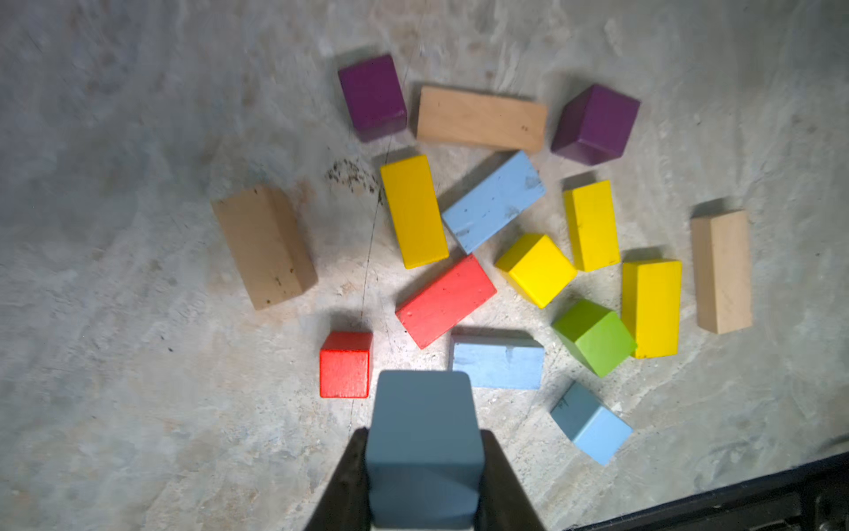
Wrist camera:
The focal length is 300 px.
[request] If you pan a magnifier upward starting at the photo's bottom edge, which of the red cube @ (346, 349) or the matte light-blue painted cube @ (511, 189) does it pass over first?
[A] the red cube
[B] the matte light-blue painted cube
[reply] [A] the red cube
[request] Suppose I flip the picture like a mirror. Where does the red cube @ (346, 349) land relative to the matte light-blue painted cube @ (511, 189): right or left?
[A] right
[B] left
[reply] [A] right
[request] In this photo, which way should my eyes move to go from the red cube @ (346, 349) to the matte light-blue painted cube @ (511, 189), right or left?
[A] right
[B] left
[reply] [A] right
